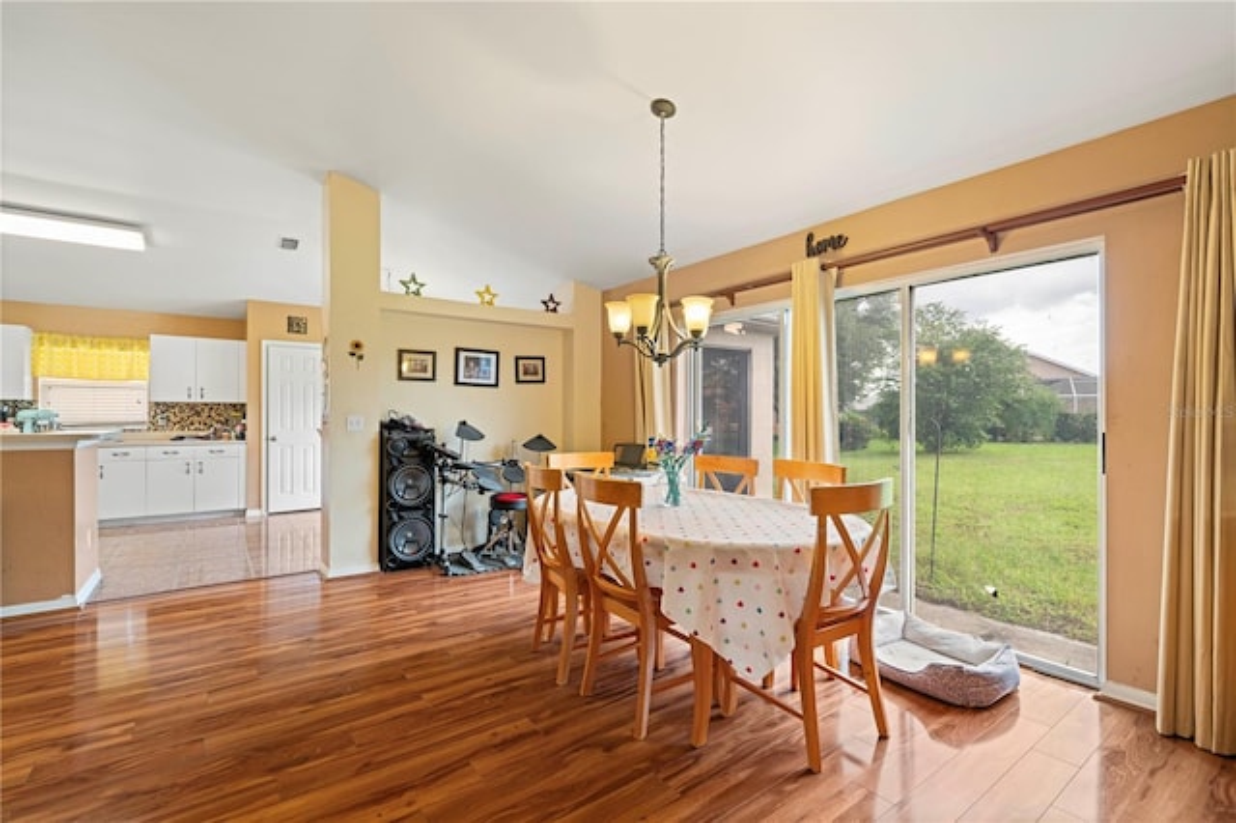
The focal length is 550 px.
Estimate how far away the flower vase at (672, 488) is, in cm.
270.3
